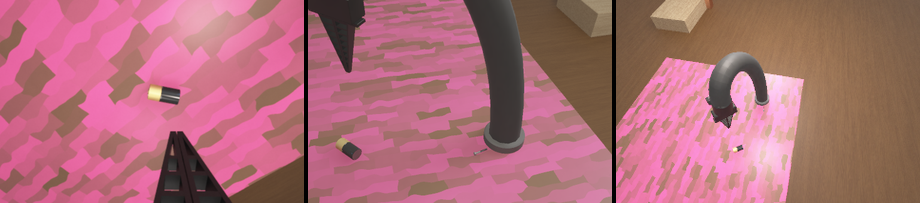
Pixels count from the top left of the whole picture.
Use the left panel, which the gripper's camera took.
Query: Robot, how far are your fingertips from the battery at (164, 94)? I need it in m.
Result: Distance is 0.165 metres.
